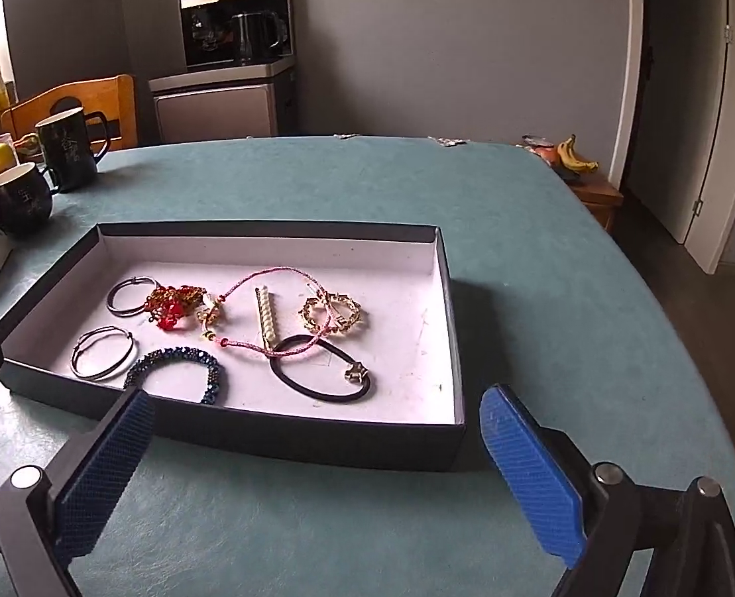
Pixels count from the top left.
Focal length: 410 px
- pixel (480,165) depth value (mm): 518
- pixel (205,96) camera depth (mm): 1022
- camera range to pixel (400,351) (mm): 249
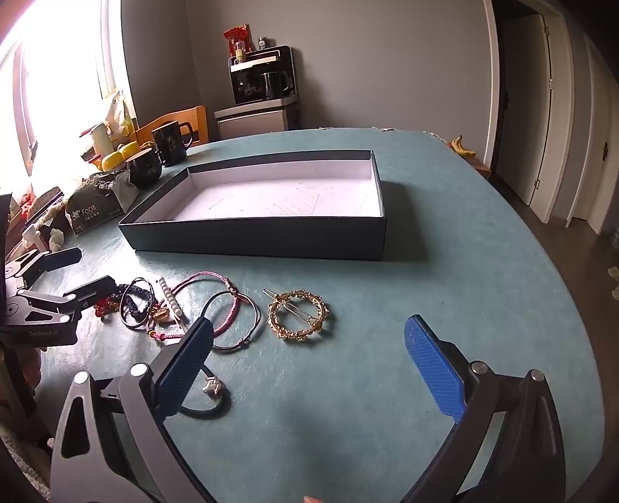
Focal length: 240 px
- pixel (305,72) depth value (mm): 1144
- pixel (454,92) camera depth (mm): 1003
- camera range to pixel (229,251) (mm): 214
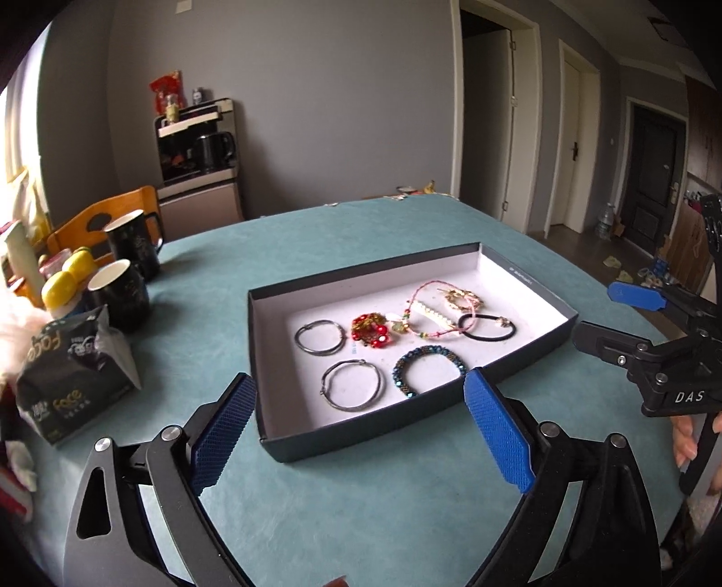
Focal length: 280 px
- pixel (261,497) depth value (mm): 142
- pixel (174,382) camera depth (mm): 219
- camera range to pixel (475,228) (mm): 490
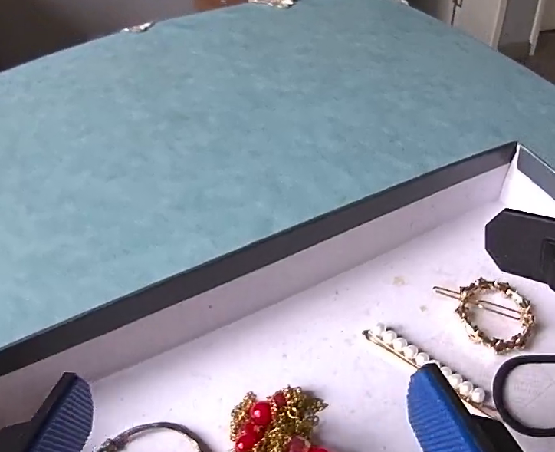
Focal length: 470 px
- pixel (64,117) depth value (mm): 328
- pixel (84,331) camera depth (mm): 158
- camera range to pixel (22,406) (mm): 162
